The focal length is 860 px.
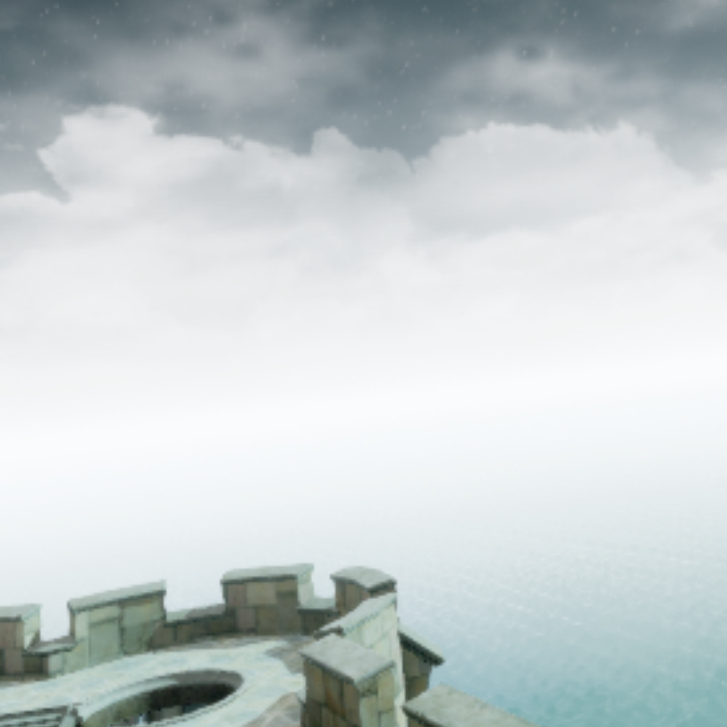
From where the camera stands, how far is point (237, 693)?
62.4 ft

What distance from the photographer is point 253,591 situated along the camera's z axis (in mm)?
23849

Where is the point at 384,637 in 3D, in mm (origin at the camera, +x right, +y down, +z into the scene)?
(644, 5227, 18058)

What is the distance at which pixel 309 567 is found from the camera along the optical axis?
2362 cm

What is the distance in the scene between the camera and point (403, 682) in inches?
753

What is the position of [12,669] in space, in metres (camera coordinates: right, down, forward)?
(-7.94, 6.94, 23.05)

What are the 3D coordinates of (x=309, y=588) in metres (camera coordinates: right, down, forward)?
(-1.08, 5.58, 23.64)

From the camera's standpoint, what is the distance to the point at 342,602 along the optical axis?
2211cm

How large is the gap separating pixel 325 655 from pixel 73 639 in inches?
409

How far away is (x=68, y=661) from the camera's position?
23.0 m

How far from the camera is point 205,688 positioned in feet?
69.3

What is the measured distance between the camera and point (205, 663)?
71.9 feet

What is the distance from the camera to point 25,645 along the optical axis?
75.6ft
